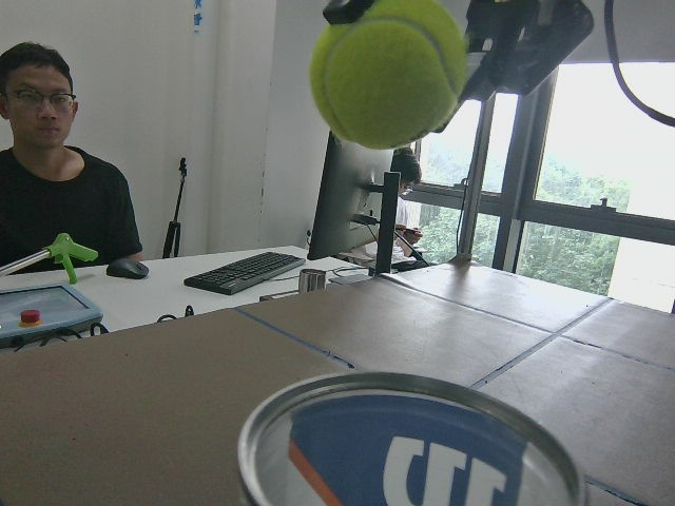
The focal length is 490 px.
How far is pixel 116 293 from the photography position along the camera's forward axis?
1.13 metres

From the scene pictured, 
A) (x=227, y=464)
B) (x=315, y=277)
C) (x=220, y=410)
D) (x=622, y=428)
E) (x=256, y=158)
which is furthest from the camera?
(x=256, y=158)

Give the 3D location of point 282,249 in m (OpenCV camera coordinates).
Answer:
(-0.206, -0.024, 1.812)

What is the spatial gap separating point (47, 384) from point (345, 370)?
338 millimetres

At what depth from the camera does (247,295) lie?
1.23 metres

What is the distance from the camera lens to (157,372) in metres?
0.57

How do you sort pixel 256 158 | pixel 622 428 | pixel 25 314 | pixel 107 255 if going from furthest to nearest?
1. pixel 256 158
2. pixel 107 255
3. pixel 25 314
4. pixel 622 428

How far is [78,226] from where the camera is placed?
1387 millimetres

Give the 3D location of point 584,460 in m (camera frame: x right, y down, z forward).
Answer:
(0.247, 0.205, 0.489)

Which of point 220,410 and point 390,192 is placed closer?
point 220,410

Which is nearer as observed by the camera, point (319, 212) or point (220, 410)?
point (220, 410)

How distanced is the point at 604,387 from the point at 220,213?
2285mm

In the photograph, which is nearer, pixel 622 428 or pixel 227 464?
pixel 227 464

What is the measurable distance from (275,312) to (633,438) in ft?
1.73

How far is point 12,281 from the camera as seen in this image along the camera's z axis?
44.52 inches

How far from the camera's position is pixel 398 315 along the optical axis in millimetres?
878

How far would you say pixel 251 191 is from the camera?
2533 millimetres

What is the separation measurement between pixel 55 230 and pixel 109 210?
160 mm

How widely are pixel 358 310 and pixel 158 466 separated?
0.51 meters

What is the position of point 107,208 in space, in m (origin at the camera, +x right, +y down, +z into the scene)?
(-0.684, -0.141, 1.453)

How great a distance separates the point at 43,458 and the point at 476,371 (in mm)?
513

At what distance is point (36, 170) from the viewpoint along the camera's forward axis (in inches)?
52.31

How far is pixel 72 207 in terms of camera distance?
1.38m
